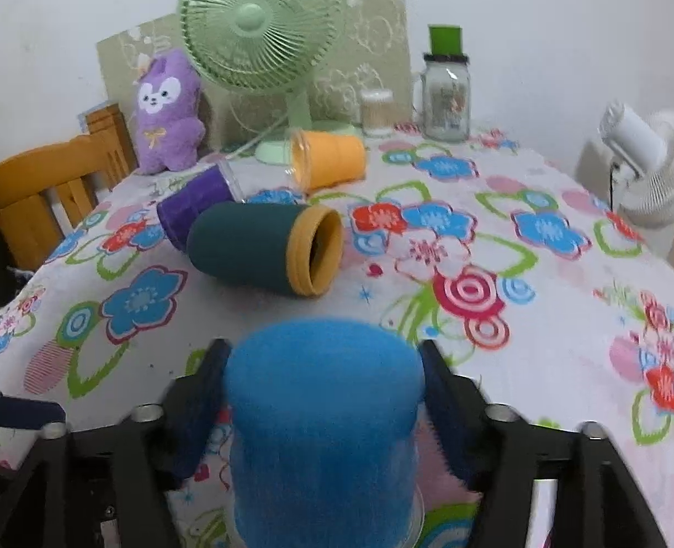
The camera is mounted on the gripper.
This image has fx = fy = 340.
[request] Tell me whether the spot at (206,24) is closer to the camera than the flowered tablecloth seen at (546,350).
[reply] no
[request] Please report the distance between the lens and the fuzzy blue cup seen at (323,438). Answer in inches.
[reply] approx. 3.1 in
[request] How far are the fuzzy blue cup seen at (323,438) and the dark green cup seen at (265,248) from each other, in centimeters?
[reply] approx. 15.4 cm
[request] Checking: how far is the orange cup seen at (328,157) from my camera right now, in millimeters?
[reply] approx. 350 mm
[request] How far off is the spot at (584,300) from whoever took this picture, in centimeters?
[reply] approx. 20.5 cm
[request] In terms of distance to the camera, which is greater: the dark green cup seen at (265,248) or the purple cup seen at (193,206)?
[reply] the purple cup
